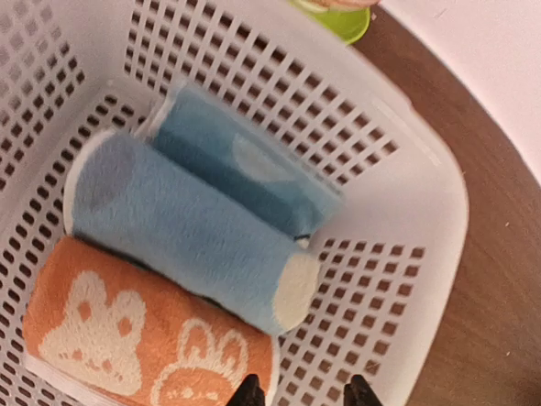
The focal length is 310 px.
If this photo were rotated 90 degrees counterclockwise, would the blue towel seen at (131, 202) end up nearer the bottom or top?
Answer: bottom
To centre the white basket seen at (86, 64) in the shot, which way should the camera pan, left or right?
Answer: left
